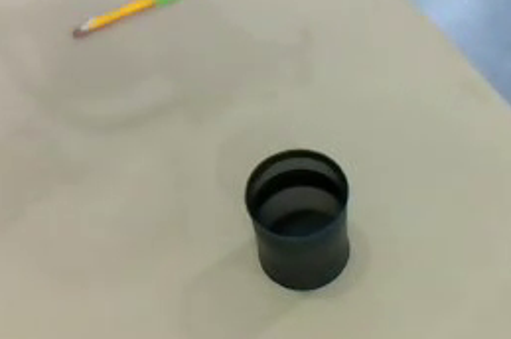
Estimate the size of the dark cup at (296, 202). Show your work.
Actual span ≈ 11.8 cm
Edges: (296, 150), (296, 288)
Apparent span = 288 − 150 = 138 px
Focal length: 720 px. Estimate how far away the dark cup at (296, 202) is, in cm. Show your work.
Distance from the camera = focal length × actual span / apparent span = 720 × 11.8 / 138 = 61.6 cm
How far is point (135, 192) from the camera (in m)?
0.684
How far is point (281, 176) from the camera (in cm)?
59.3
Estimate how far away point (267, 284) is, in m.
0.628
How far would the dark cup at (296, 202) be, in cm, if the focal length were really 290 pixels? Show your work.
Distance from the camera = focal length × actual span / apparent span = 290 × 11.8 / 138 = 24.8 cm
